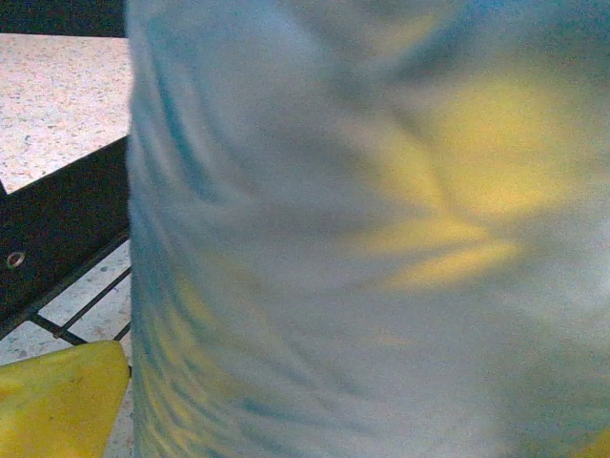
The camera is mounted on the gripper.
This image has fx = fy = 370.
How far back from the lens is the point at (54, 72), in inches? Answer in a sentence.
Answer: The range from the camera to the point at (54, 72) is 12.0 inches.
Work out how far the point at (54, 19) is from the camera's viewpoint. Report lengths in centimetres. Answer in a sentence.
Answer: The camera sees the point at (54, 19) at a depth of 34.8 centimetres.
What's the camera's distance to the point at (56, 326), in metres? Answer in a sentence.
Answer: Along the camera's viewing axis, the point at (56, 326) is 0.156 metres out.
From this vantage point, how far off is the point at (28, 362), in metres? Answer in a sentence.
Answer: The point at (28, 362) sits 0.079 metres from the camera.
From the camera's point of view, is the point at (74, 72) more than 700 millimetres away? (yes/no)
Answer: No.
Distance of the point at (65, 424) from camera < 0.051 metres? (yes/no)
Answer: No.
